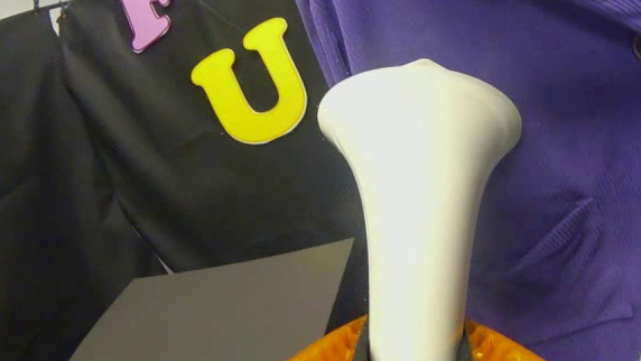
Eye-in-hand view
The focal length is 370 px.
I'd like the distance from the camera to the purple corduroy jacket at (578, 82). Measure in meters.
0.171
Camera-wise, the spot at (121, 66) or the grey board at (220, 329), which is closer?
grey board at (220, 329)
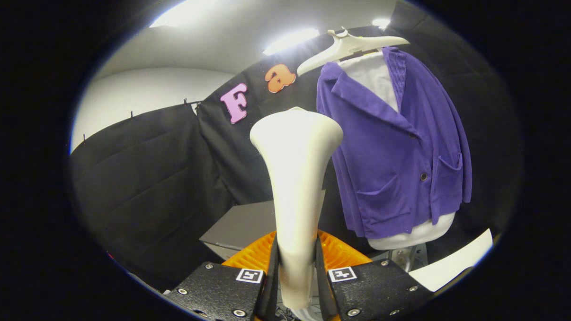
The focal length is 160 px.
I'd like the distance from the camera to the spot at (259, 196). Measure in meters.
1.189
Camera-wise, the spot at (233, 80) or the steamer handle at (295, 177), which is closer?
steamer handle at (295, 177)
